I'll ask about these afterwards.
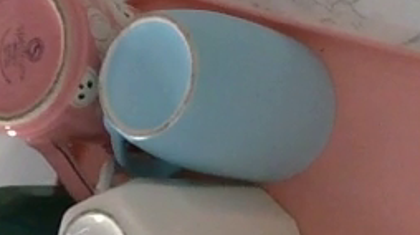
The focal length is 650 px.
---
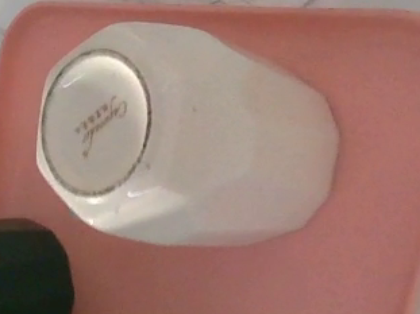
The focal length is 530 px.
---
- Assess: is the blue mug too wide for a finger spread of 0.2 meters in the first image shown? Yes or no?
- no
